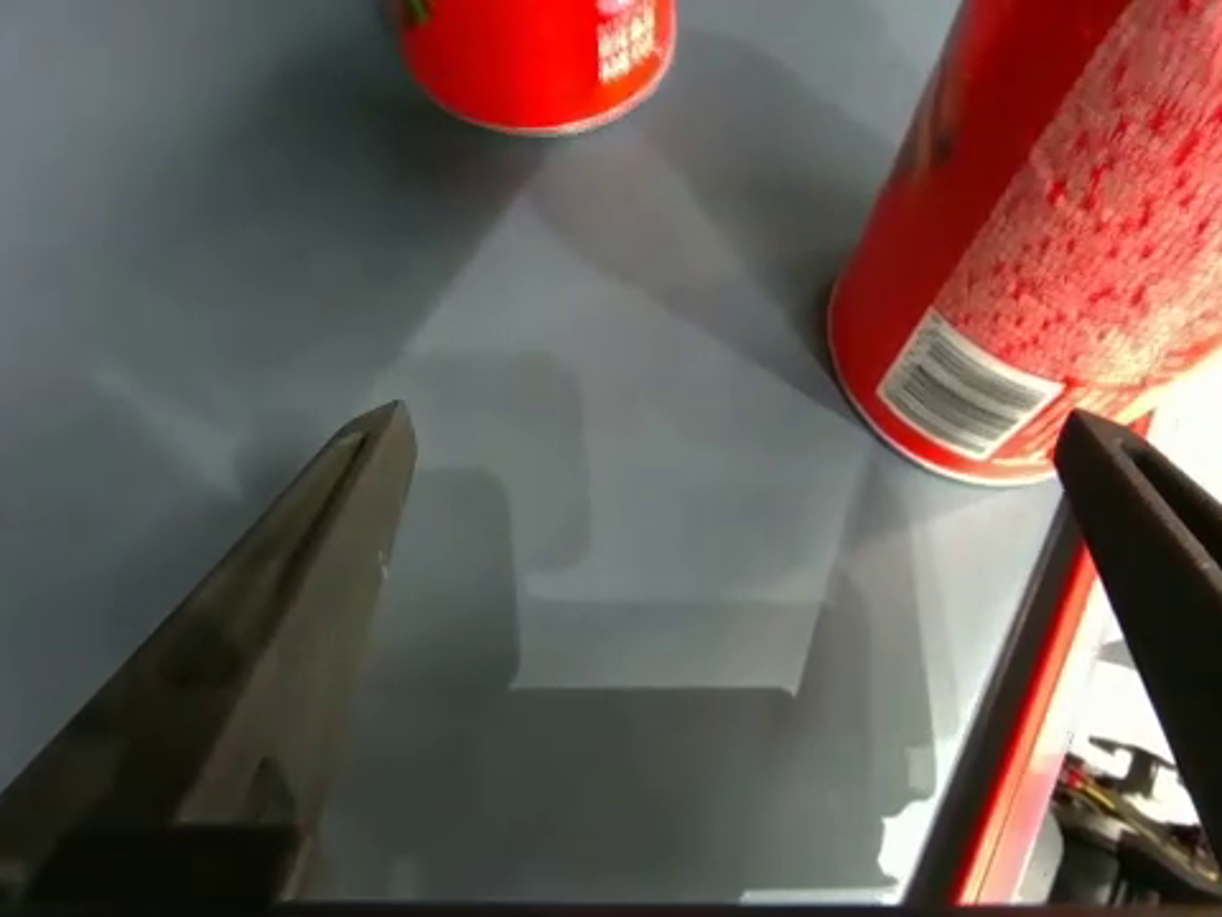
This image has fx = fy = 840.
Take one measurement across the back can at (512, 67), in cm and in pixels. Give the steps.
True span ≈ 6.0 cm
Edges: (408, 67), (668, 67)
Span in the image = 668 − 408 = 260 px
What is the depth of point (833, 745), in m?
0.155
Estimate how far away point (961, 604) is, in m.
0.166
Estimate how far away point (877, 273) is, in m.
0.156
